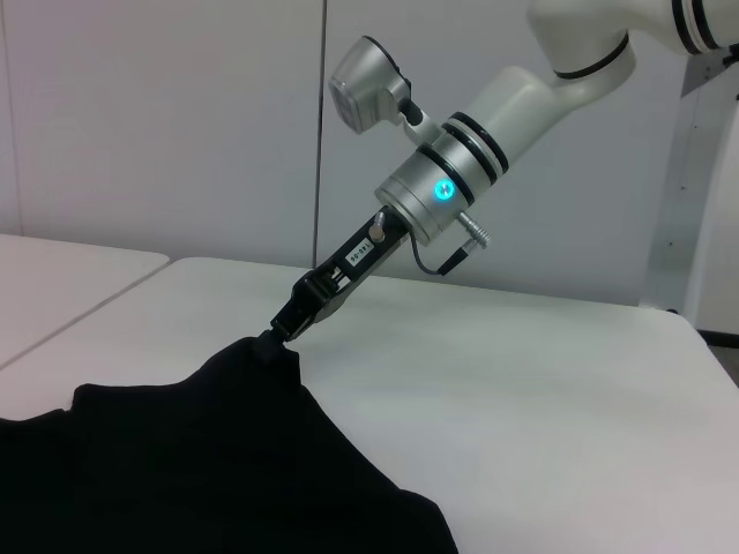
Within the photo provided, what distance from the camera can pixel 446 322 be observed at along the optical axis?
0.696 metres

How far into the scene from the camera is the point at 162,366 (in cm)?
56.6

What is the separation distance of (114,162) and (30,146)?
10.4 cm

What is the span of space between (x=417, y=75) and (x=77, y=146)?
0.410 m

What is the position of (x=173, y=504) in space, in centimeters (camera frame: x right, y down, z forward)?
(-10.3, 12.3, 38.8)

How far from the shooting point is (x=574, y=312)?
0.748 m

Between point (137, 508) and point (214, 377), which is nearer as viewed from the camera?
point (137, 508)

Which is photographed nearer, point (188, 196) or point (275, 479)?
point (275, 479)

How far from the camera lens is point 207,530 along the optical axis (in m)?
0.371

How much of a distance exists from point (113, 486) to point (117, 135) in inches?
21.33

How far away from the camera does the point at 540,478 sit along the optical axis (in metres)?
0.447

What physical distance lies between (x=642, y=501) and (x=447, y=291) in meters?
0.389

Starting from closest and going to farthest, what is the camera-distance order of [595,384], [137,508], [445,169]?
1. [137,508]
2. [445,169]
3. [595,384]

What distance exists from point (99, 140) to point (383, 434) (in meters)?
0.552

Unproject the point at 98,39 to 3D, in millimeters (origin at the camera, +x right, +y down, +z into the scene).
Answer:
(-296, -272, 801)

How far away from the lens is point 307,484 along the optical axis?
410mm

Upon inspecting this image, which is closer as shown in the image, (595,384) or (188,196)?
(595,384)

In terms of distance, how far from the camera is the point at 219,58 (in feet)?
2.592

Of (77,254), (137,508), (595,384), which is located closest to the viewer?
(137,508)

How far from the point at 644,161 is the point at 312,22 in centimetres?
38.6

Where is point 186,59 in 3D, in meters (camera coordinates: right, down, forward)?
(-0.197, -0.249, 0.795)

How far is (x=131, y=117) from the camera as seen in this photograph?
82.5cm

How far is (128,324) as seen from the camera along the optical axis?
0.645 m
